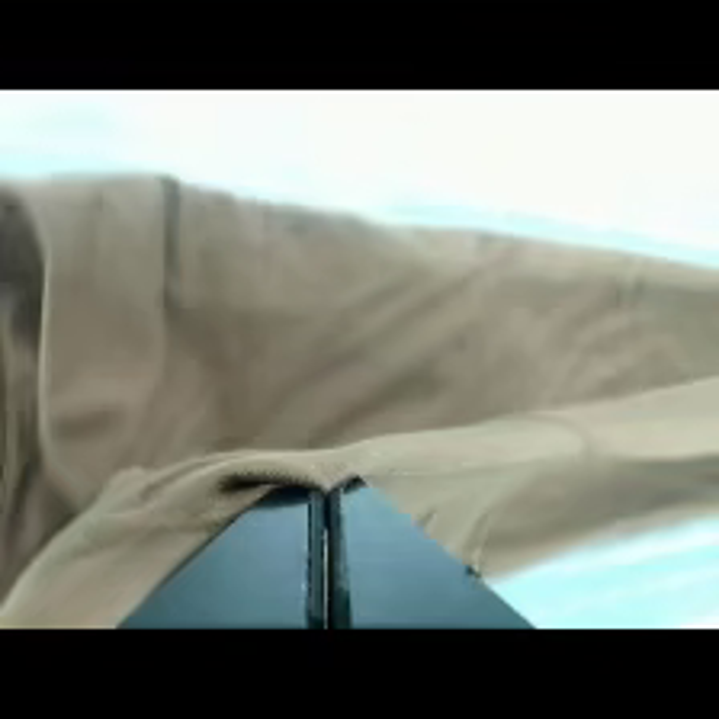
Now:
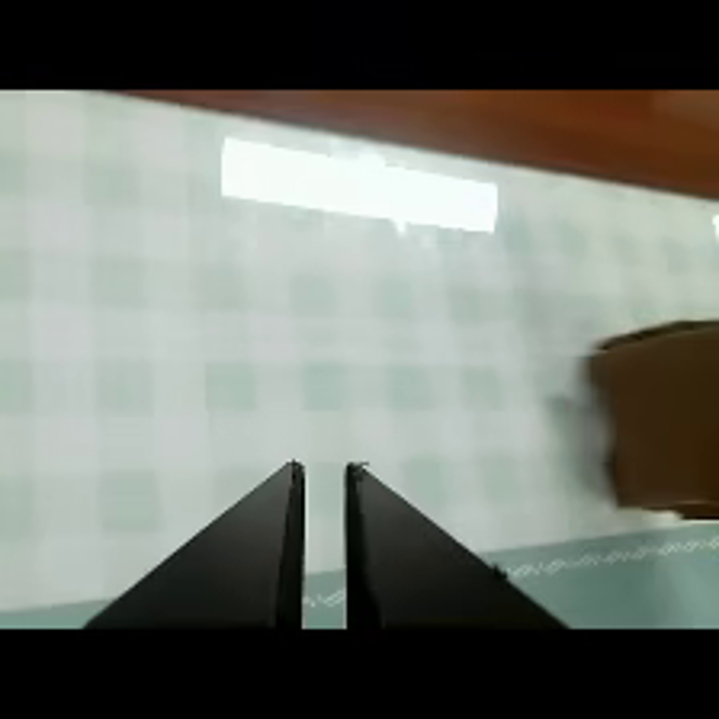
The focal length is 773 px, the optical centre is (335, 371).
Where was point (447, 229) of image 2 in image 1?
out of view
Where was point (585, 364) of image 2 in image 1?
out of view
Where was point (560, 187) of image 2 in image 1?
out of view
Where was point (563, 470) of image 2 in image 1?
out of view
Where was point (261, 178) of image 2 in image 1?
out of view
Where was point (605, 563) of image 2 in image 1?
out of view
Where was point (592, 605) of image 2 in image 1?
out of view
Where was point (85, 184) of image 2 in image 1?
out of view
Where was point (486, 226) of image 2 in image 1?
out of view
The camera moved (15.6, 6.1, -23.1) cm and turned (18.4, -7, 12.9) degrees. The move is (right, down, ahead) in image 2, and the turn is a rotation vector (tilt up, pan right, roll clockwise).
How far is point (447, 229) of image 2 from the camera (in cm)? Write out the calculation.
Same point in image 1: out of view, so can't triangulate
Estimated depth ≈ 71.3 cm
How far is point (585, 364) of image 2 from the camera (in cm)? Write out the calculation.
Same point in image 1: out of view, so can't triangulate
Estimated depth ≈ 73.9 cm
